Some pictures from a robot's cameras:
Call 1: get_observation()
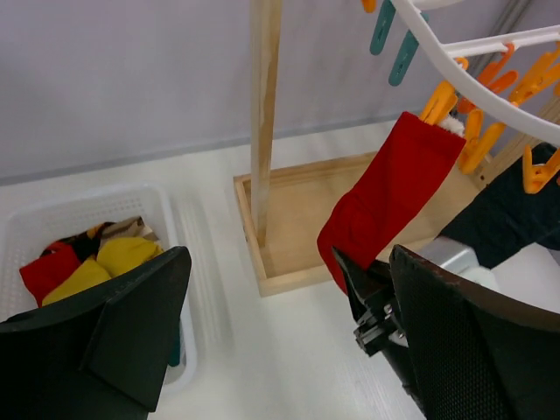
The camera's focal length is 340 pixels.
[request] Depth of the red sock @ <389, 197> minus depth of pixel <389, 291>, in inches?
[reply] 1.9
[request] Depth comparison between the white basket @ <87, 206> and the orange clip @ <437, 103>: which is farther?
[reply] white basket
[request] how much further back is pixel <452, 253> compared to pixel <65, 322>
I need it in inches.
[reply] 5.0
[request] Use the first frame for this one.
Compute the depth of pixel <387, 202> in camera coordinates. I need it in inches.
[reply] 11.8
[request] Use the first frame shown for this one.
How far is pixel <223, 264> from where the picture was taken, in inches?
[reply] 25.2
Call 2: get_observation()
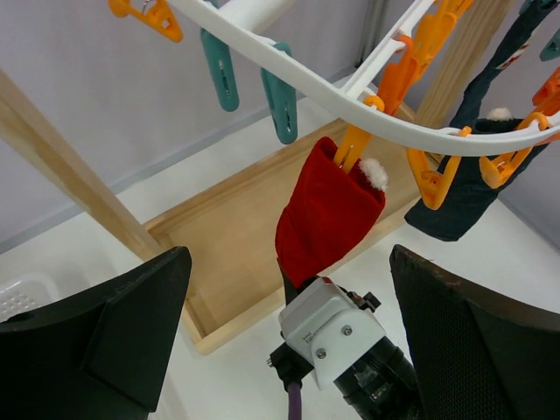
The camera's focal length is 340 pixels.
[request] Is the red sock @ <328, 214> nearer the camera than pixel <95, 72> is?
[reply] yes
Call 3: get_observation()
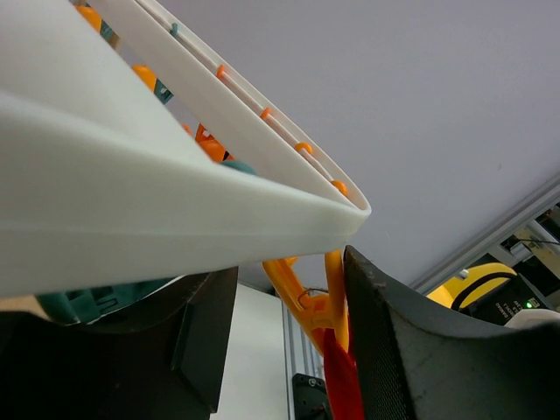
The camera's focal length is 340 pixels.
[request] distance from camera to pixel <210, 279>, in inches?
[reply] 4.1
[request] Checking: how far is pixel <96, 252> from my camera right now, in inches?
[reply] 2.3
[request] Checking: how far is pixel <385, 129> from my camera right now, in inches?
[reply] 22.0
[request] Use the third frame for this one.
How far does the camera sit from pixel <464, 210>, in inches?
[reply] 26.8
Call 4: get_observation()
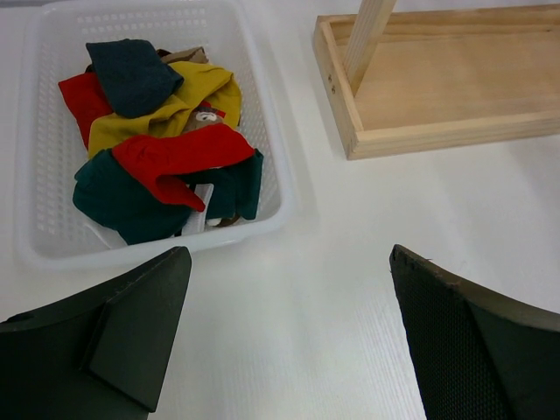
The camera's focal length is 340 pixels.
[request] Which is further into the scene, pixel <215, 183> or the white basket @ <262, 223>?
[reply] pixel <215, 183>
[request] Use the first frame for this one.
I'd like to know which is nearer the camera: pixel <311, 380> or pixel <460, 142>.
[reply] pixel <460, 142>
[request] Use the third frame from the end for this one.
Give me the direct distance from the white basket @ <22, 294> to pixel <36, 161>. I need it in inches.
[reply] 15.3
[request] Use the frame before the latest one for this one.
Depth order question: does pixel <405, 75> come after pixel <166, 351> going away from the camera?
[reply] yes
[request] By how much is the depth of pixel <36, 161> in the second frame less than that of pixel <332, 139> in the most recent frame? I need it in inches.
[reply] 11.5
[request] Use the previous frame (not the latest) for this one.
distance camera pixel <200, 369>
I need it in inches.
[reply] 3.6
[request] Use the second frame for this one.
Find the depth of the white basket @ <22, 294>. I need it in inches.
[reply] 19.5
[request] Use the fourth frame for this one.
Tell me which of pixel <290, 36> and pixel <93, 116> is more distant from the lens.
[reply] pixel <290, 36>
